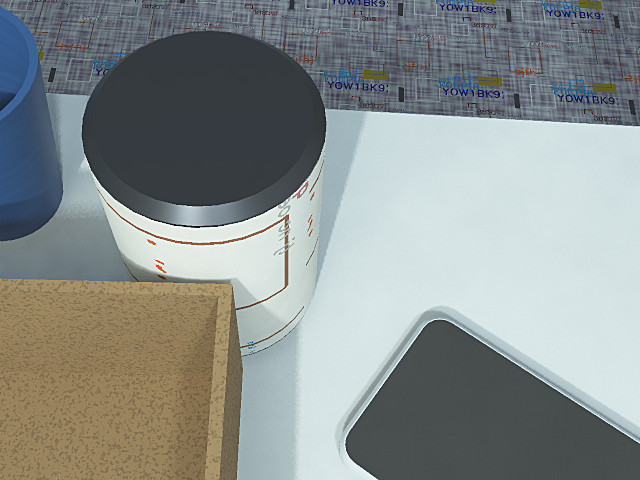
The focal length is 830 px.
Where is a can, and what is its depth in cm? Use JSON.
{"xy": [214, 172], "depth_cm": 24.0}
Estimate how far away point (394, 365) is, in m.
0.32
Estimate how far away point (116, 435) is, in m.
0.31
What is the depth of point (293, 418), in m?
0.32
